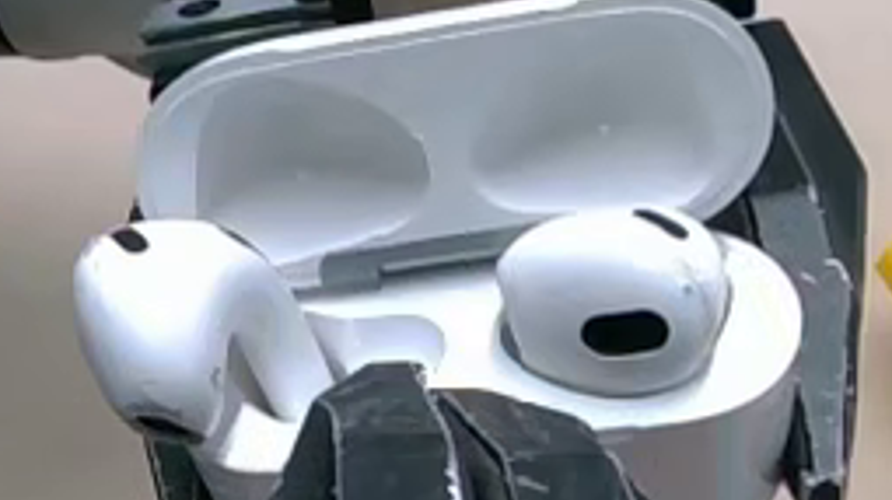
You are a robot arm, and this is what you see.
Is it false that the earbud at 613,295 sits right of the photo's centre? no
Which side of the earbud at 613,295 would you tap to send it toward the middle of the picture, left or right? right
